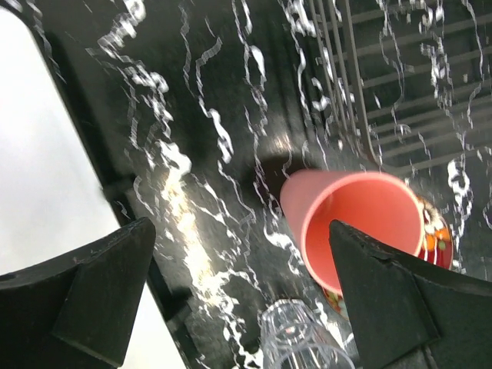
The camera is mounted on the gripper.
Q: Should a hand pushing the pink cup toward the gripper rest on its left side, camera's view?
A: no
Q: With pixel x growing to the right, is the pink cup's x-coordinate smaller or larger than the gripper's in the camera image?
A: larger
